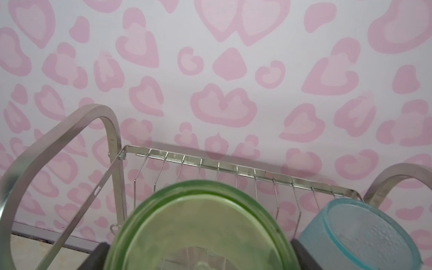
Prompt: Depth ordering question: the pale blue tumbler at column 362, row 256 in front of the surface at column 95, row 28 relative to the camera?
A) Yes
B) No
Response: A)

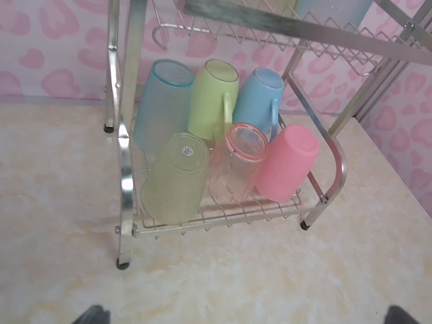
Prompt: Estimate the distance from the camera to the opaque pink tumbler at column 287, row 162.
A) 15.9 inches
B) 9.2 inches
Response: A)

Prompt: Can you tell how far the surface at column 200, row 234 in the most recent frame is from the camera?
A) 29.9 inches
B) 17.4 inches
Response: B)

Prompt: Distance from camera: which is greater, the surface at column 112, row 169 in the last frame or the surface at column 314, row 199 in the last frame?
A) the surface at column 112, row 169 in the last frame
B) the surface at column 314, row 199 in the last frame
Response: B)

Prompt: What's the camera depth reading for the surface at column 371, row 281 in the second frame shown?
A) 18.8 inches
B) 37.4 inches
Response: A)

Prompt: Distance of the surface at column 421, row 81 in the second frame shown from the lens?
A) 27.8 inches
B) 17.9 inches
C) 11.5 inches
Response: A)

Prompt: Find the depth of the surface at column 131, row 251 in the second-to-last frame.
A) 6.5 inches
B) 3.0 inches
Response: B)

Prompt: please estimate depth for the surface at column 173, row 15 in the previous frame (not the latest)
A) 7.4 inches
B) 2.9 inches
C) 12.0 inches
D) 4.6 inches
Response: C)

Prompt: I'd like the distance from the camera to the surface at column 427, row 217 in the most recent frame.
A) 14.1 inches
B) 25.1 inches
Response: B)

